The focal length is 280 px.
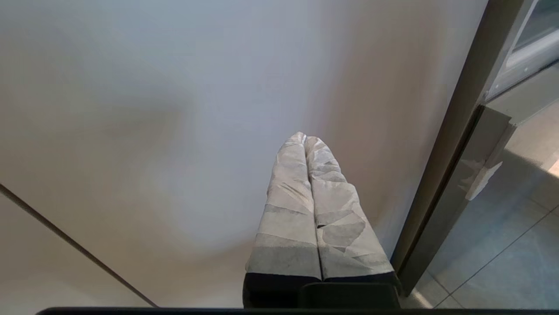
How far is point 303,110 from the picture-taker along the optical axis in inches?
11.43

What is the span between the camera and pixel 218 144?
26.2cm

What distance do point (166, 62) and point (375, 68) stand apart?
0.718 feet

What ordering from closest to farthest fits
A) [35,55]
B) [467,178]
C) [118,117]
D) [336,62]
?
[35,55] → [118,117] → [336,62] → [467,178]

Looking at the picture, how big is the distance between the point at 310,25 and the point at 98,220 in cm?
24.8

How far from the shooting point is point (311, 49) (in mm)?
249

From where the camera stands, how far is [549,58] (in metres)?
0.499

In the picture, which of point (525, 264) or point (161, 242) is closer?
point (161, 242)

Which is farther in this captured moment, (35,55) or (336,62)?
(336,62)

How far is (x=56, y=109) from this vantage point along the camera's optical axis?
178 millimetres

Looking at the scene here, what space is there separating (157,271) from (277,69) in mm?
267

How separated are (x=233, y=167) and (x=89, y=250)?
0.502 ft

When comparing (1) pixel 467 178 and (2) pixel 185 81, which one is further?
(1) pixel 467 178

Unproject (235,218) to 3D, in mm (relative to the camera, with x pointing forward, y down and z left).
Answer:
(345, 68, 54)

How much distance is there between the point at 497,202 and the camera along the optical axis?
746mm

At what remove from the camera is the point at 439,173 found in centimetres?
59.0

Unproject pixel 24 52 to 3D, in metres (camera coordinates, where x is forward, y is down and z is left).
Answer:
(0.154, -0.060, 0.140)

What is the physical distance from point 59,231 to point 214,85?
0.177 meters

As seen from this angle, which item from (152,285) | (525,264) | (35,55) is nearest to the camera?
(35,55)

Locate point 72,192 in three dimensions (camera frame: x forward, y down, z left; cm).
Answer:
(21.7, 2.3, 16.0)

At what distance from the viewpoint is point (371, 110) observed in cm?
35.2

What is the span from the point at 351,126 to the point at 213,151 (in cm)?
17.7

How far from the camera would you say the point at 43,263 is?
24.3 cm
